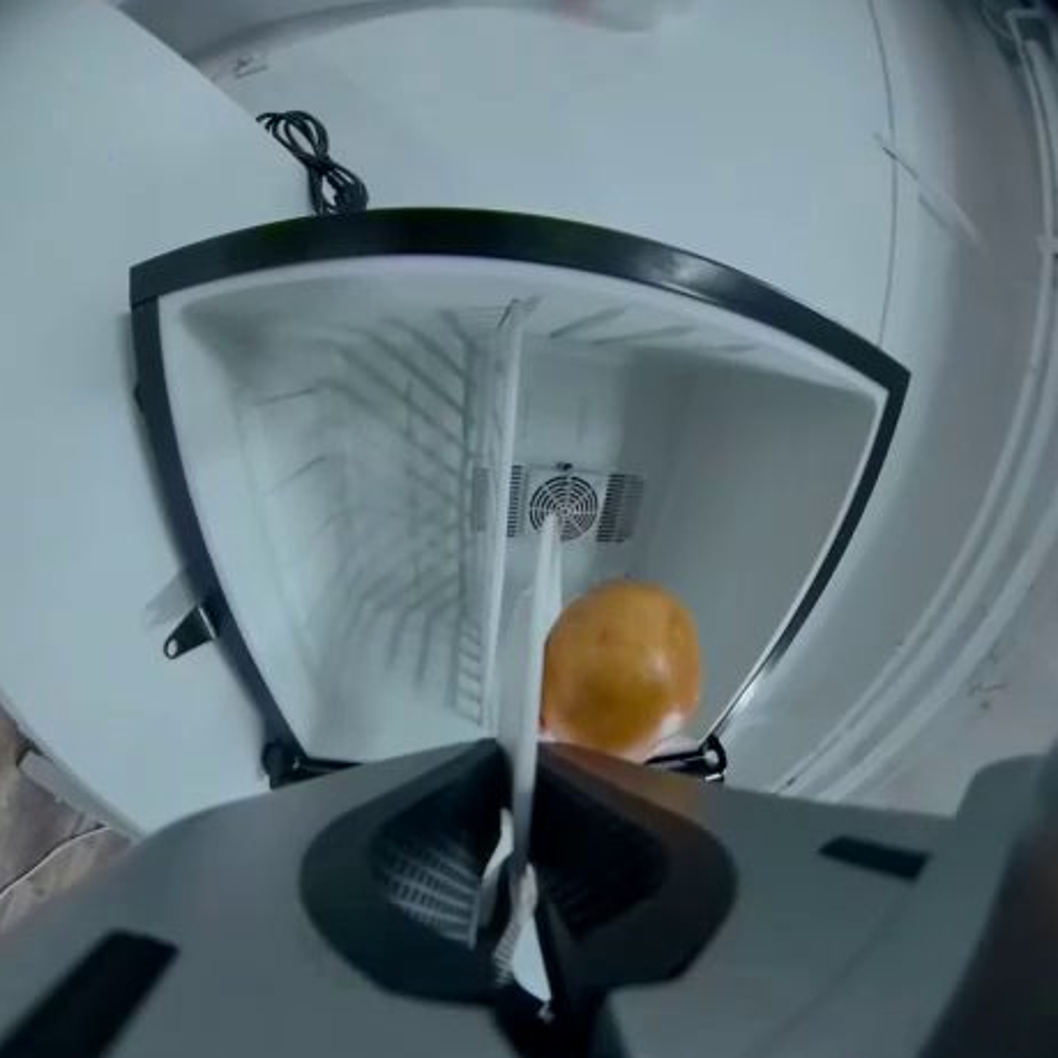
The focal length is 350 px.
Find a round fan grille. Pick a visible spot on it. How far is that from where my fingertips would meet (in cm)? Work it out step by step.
Where the fingertips would meet: at (537, 730), depth ≈ 11.0 cm
Round fan grille: at (568, 496), depth ≈ 38.7 cm
Ahead = object depth - fingertip depth = 38.7 - 11.0 = 27.7 cm
Right of the fingertips ≈ 5.4 cm
Down from the fingertips ≈ -13.8 cm
Distance = sqrt(ahead^2 + right^2 + down^2) = sqrt(27.7^2 + 5.4^2 + (-13.8)^2) = 31.4 cm
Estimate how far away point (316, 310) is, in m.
0.150
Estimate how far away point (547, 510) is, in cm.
39.4
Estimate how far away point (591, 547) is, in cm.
43.3
